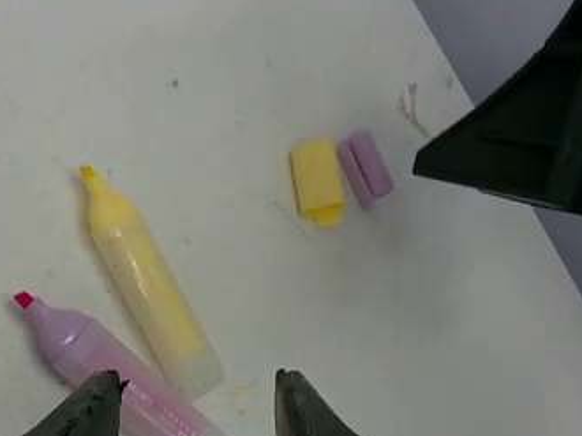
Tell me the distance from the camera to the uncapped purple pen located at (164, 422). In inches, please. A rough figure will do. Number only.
10
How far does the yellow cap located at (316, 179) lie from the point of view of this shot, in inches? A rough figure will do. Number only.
14
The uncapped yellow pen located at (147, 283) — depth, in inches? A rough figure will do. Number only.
10
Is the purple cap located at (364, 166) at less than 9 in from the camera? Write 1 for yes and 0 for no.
0
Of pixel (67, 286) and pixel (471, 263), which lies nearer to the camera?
pixel (67, 286)
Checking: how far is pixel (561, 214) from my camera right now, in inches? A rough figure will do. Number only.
23
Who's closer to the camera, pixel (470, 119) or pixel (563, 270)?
pixel (470, 119)
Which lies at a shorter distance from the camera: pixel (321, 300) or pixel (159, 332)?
pixel (159, 332)
